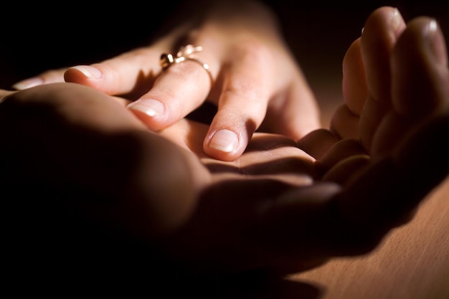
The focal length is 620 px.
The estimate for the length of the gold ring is 1.9cm.
